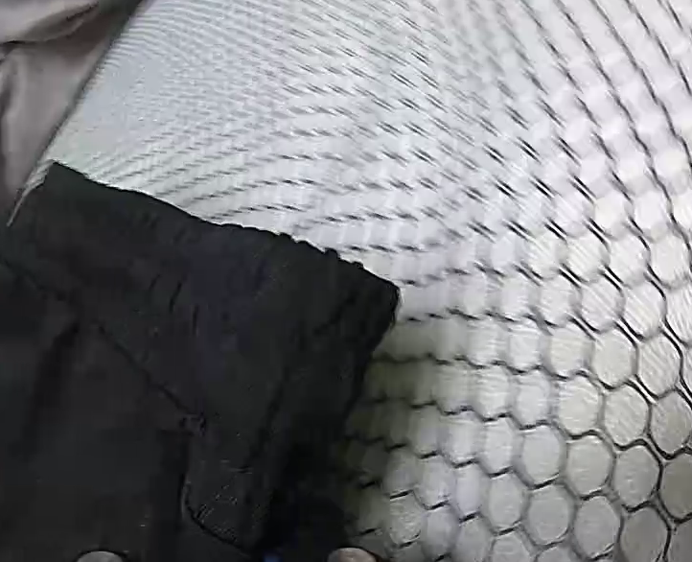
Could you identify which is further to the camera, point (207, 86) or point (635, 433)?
point (207, 86)

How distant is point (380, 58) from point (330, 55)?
29 millimetres

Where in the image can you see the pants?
[173,337]

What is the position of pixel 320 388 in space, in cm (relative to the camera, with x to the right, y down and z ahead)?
(-0.5, 2.0, 11.0)

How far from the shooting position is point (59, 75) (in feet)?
1.485

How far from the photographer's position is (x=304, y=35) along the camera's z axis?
0.730 feet

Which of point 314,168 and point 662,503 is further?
point 314,168

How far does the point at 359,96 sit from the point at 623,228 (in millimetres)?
104

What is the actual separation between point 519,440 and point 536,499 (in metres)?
0.012

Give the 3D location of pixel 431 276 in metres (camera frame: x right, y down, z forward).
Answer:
(0.020, -0.001, 0.138)

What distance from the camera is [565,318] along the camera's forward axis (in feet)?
0.357

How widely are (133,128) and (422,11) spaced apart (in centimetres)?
21.3

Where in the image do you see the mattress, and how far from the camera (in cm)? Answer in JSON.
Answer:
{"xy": [621, 220], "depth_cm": 10.7}

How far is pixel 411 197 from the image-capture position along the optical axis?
152 mm

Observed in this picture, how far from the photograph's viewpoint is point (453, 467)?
113 mm

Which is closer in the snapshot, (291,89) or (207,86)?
(291,89)

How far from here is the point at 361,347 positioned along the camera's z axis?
11.6cm

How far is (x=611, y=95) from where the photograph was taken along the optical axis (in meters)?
0.116

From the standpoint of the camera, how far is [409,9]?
180mm
